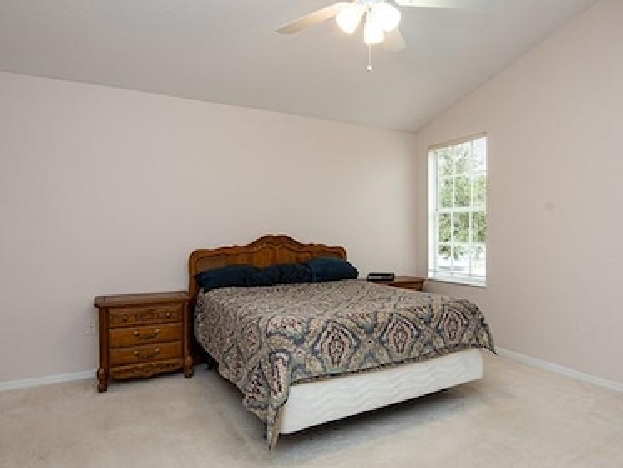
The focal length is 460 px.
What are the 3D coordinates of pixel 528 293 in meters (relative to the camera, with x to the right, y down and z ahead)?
(2.05, 0.56, 4.06)

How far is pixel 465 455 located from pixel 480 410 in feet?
2.19

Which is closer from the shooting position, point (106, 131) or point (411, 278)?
point (106, 131)

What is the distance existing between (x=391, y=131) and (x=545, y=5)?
7.58ft

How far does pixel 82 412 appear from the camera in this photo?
343 centimetres

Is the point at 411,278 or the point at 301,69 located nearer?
the point at 301,69

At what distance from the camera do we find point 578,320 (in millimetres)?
3580

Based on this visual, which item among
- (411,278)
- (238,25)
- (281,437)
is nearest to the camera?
(281,437)

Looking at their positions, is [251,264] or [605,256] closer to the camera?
[605,256]

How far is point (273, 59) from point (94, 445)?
3.04 meters

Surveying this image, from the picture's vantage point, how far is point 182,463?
2611 millimetres

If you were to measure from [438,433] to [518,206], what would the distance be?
2380mm

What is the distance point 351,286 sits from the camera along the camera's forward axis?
4.30 meters

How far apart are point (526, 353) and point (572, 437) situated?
1545 millimetres

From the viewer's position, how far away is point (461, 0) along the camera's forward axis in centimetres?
216

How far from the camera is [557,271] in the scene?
3779 millimetres

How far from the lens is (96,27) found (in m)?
3.46

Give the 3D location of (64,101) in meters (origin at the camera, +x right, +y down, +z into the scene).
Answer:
(-1.99, -1.10, 4.10)

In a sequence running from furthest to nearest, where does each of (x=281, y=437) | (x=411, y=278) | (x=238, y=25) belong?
(x=411, y=278)
(x=238, y=25)
(x=281, y=437)

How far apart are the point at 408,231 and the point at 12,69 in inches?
162

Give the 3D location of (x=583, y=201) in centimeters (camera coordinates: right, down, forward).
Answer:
(227, -27, 353)

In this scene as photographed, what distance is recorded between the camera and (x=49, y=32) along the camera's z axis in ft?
11.5

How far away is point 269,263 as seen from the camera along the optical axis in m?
4.76
